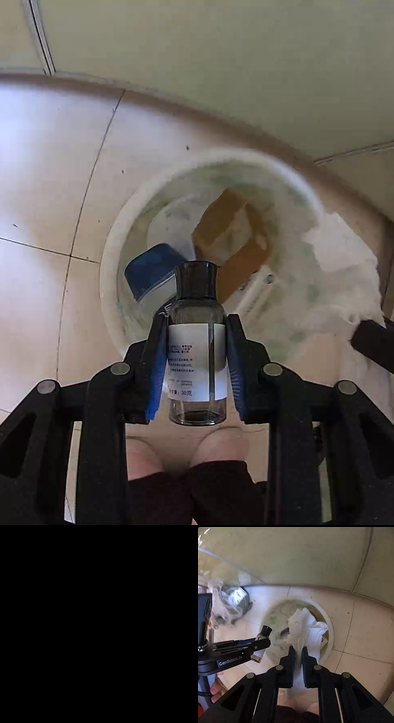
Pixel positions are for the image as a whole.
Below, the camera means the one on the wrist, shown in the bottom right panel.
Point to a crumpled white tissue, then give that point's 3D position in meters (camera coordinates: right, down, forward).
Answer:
(305,623), at (0.012, -0.002, 0.124)

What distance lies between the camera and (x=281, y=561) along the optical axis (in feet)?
0.496

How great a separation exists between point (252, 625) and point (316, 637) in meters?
0.389

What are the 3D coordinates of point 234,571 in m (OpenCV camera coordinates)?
(-0.200, -0.174, 0.216)

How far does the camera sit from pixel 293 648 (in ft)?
0.349

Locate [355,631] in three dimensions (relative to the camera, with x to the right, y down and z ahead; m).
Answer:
(0.178, 0.020, 0.232)

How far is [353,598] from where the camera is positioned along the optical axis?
9.23 inches

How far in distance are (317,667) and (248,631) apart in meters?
0.439

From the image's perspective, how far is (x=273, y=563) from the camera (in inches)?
6.28

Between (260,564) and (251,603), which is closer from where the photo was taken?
(260,564)

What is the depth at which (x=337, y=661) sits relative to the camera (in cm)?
24.6

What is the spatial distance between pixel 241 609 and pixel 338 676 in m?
0.494

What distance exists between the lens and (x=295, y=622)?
4.98 inches

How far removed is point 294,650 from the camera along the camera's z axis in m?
0.108

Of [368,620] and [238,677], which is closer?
[368,620]

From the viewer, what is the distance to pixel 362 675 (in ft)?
0.692

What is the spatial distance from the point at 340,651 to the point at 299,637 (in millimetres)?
193

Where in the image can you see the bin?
(329, 623)

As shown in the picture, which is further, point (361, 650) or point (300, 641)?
point (361, 650)
